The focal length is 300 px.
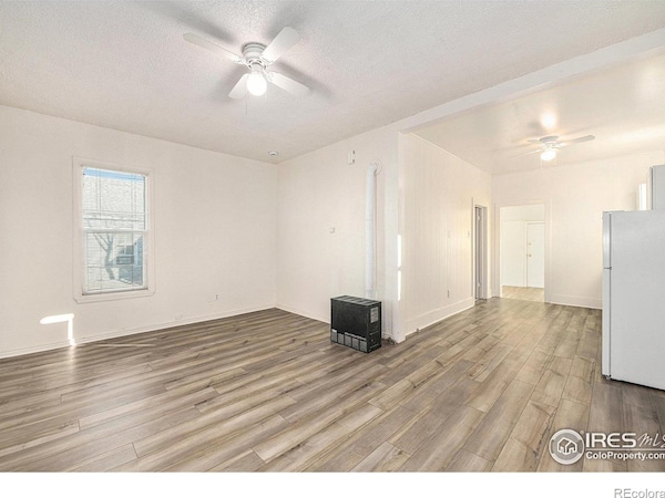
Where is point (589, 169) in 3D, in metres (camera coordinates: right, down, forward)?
(5.01, -1.55, 5.93)

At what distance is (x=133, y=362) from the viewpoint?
10.8ft

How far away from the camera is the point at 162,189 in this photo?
15.0 feet

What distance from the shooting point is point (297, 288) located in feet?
18.1

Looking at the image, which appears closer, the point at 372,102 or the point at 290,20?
the point at 290,20

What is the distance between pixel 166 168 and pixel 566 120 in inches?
220

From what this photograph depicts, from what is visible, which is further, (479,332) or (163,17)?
(479,332)

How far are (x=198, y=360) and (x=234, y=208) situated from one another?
2.83 meters

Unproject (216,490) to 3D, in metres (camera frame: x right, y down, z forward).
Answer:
(-0.61, 1.27, 1.58)

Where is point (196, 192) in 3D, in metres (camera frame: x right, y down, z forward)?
(-2.23, -0.94, 4.92)

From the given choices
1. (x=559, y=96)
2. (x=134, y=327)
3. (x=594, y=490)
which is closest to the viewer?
(x=594, y=490)

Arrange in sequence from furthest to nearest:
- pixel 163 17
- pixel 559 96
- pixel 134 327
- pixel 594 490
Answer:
pixel 134 327 → pixel 559 96 → pixel 163 17 → pixel 594 490

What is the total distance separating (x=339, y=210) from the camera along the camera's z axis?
15.6ft

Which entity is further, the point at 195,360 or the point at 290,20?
the point at 195,360

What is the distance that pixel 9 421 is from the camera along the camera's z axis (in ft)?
7.24

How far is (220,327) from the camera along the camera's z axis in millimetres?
4626

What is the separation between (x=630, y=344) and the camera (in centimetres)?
279

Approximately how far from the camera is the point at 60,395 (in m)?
2.59

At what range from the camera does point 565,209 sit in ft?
20.4

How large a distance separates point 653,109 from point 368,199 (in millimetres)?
3411

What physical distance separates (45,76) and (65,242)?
197cm

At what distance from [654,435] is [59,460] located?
3808 millimetres

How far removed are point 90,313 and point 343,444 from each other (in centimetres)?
388
